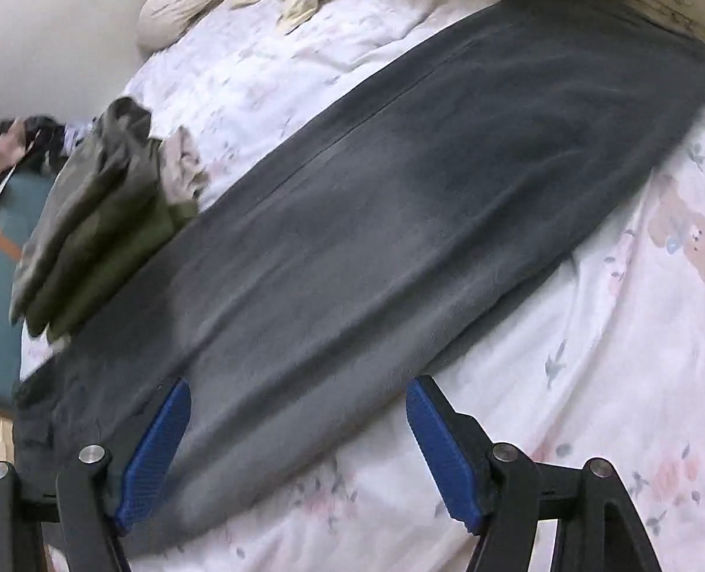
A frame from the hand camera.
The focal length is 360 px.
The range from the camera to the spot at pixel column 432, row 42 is 292 millimetres.
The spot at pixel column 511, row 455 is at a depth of 75 millimetres.
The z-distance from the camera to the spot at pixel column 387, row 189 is 248 millimetres.
